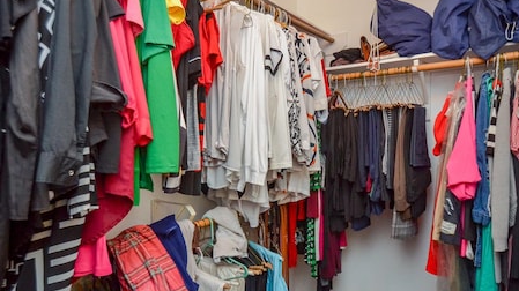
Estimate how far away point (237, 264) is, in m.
1.529
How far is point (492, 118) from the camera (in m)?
1.496
